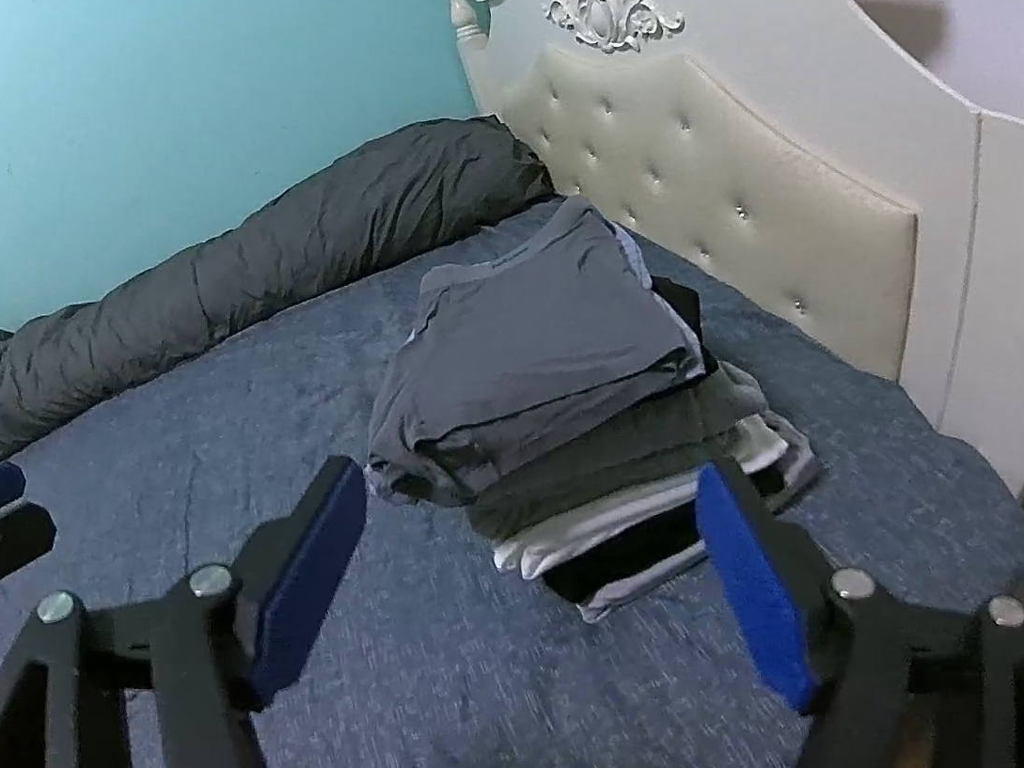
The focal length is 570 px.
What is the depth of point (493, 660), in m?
0.429
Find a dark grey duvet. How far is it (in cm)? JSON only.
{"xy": [466, 734], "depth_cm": 36.9}
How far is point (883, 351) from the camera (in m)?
0.528
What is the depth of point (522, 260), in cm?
50.7
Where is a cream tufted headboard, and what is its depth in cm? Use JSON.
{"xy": [691, 72], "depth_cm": 62.6}
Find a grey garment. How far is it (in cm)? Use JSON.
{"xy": [524, 348], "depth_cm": 39.5}
